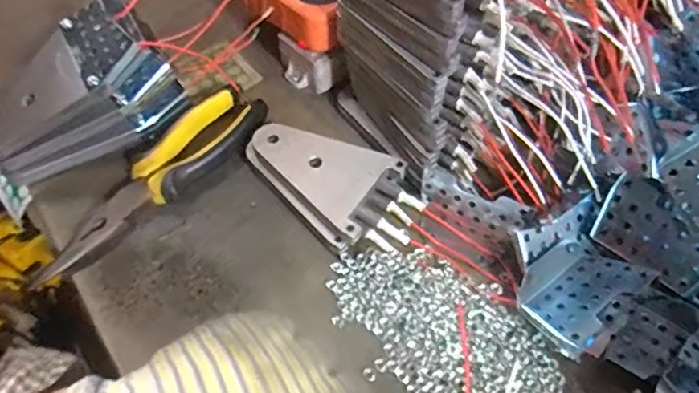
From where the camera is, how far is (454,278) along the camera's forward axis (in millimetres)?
331

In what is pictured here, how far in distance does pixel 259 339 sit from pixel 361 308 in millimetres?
106

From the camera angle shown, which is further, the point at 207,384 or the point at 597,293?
the point at 597,293

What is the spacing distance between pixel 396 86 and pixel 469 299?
0.136 m

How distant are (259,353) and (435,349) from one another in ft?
0.397

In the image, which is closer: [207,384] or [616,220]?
[207,384]

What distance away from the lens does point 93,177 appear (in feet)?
1.255

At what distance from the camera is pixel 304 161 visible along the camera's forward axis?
36.4 centimetres

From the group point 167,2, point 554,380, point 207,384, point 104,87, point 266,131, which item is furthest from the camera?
point 167,2

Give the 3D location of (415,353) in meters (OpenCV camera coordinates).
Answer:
(0.037, 0.087, 0.307)

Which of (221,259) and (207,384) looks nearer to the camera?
(207,384)

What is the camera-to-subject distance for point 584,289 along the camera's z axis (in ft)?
1.034

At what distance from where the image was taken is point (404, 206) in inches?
14.33

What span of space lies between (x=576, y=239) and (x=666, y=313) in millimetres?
62

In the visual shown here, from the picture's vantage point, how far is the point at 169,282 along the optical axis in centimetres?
33.9

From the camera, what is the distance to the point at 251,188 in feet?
1.228

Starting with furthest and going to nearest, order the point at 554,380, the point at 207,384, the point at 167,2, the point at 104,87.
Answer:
the point at 167,2, the point at 104,87, the point at 554,380, the point at 207,384

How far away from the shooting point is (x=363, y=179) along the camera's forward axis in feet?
1.163

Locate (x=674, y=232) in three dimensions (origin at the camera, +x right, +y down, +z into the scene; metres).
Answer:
(0.185, 0.021, 0.315)

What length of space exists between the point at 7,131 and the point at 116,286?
126 millimetres

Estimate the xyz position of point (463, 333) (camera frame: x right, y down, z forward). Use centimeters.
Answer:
(6.4, 7.7, 31.0)

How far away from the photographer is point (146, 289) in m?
0.335

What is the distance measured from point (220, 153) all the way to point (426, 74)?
0.498 ft
